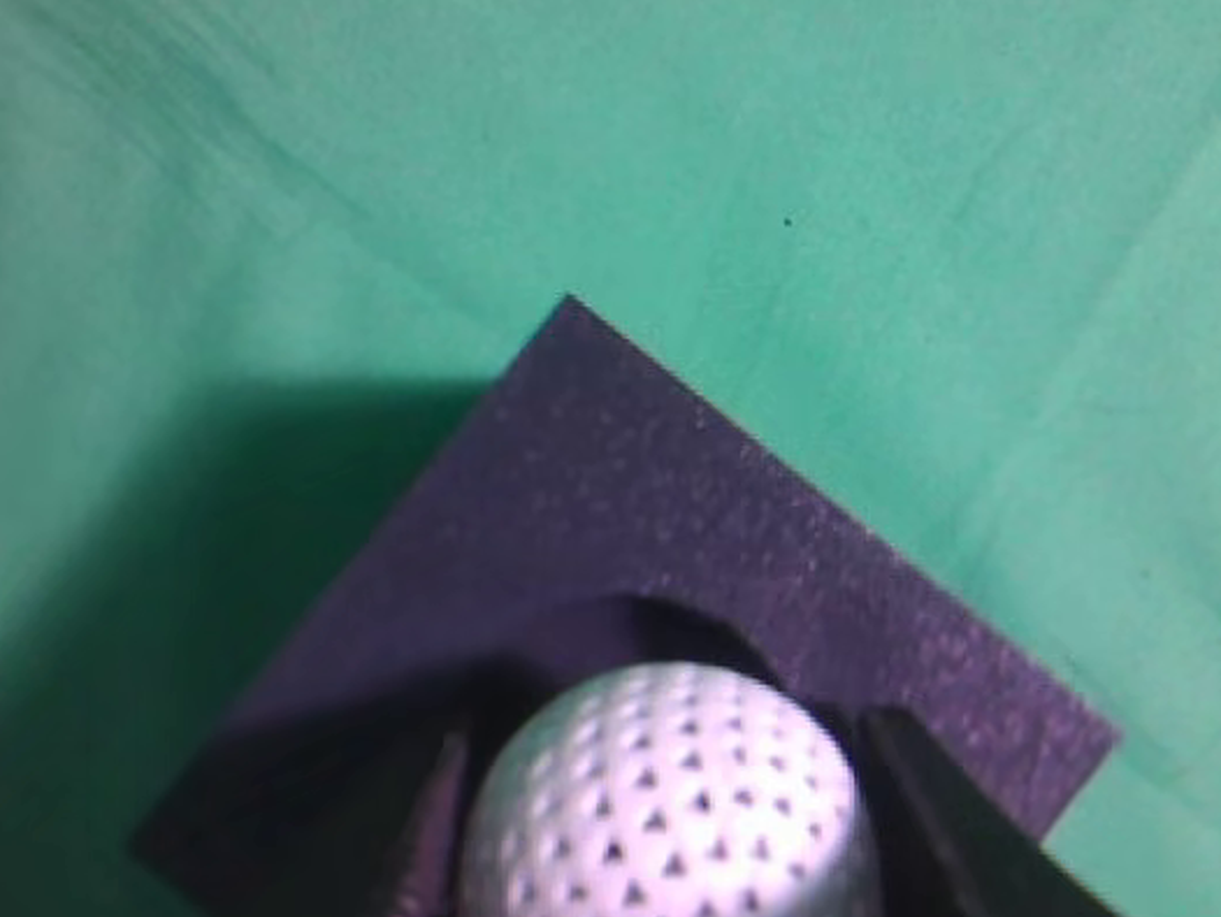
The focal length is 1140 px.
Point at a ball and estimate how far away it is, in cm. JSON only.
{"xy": [667, 867], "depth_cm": 9.1}
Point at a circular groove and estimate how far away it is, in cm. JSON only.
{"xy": [702, 623], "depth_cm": 12.7}
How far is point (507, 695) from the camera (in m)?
0.13
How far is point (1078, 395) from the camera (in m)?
0.21
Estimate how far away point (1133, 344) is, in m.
0.21
